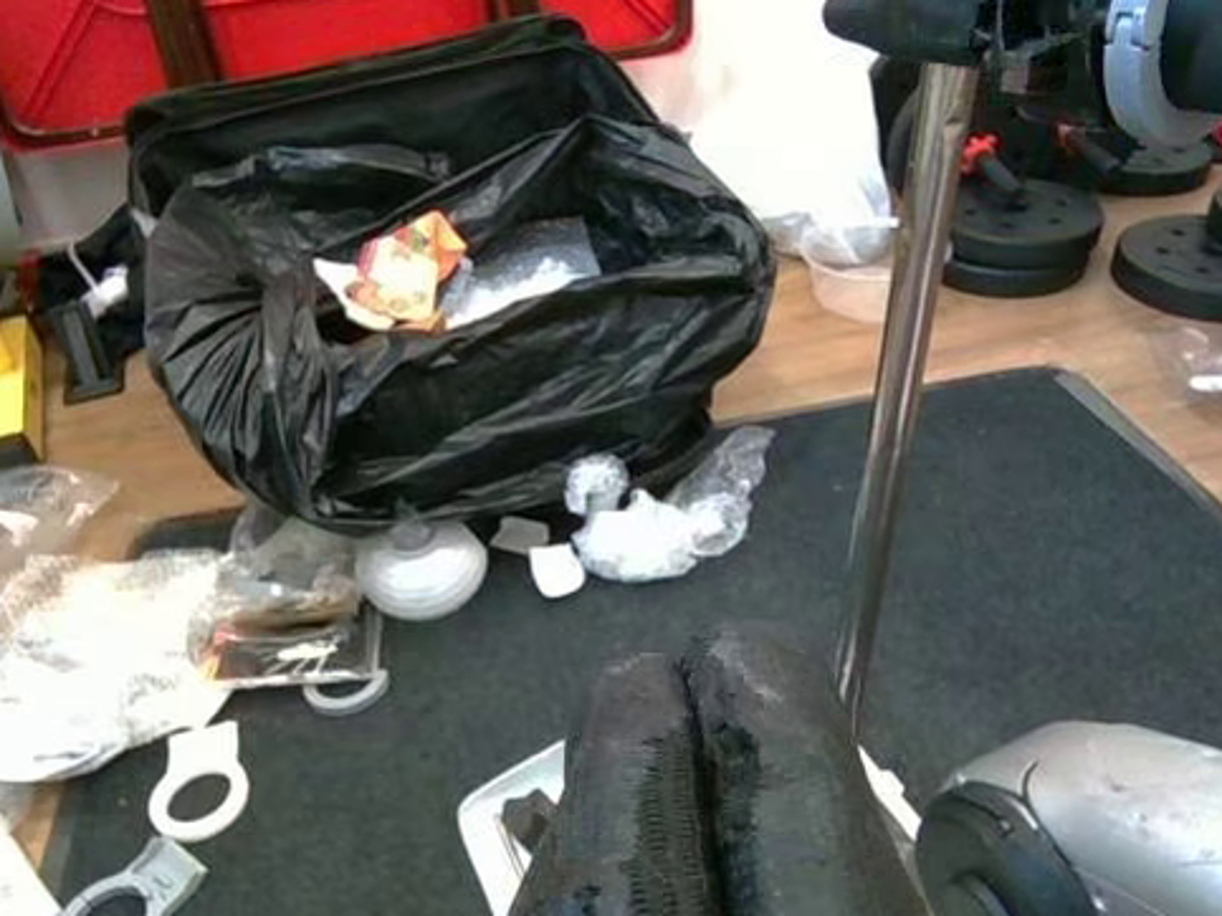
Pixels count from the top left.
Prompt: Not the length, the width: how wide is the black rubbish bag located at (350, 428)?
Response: 498 millimeters

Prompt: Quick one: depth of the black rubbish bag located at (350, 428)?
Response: 774 millimeters

